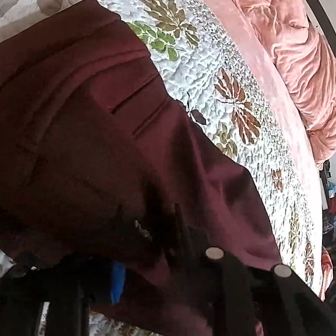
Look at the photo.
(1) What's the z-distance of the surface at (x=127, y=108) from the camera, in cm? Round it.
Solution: 18 cm
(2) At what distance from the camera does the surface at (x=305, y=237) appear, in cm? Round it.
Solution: 63 cm
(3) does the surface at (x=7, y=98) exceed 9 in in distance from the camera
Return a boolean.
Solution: false
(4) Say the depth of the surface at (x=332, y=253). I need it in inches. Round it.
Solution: 87 in
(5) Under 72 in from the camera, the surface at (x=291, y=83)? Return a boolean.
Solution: true
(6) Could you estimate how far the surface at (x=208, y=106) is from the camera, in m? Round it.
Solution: 0.31 m
